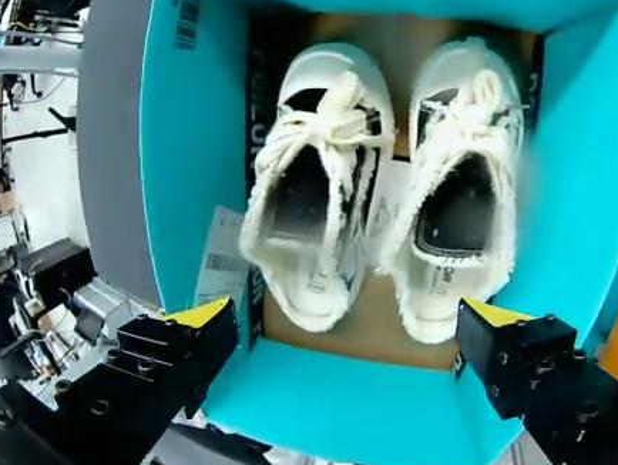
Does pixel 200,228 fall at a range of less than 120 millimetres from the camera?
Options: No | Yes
No

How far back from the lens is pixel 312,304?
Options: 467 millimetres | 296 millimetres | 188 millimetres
296 millimetres

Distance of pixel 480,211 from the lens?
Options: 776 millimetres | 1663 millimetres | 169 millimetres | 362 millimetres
169 millimetres

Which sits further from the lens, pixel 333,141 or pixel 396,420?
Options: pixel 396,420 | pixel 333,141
pixel 396,420

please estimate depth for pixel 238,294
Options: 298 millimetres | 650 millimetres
298 millimetres

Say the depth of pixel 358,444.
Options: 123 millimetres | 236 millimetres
236 millimetres

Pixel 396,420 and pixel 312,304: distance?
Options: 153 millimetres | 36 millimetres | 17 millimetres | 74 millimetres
153 millimetres

